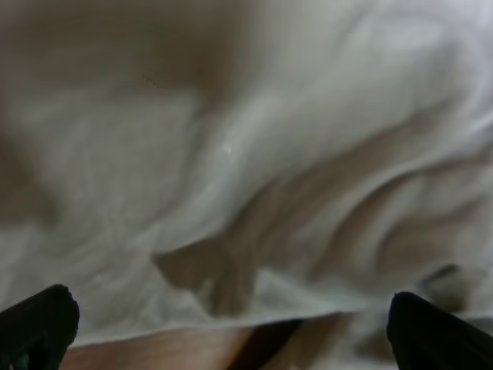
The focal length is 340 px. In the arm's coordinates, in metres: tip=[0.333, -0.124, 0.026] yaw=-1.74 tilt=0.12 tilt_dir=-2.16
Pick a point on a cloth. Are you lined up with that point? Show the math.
Cloth: at (236, 162)
Where the gripper would land: (219, 227)
Error right in the picture ≈ 0.006 m
Error up in the picture ≈ 0.027 m
Picture right, in the arm's axes = (cos(yaw), sin(yaw)) = (cos(-1.74), sin(-1.74)) = (-0.168, -0.986)
Picture up, in the arm's axes = (-sin(yaw), cos(yaw)) = (0.986, -0.168)
Move = error right × picture right + error up × picture up = 0.006 × (-0.168, -0.986) + 0.027 × (0.986, -0.168) = (0.026, -0.010) m
Goal = tip + move = (0.333, -0.124) + (0.026, -0.010) = (0.359, -0.134) m
Length of the move = √(0.026² + (-0.010)²) = 0.028 m
Lined up (within 0.02 m)? 0.028 ≥ 0.02, so no
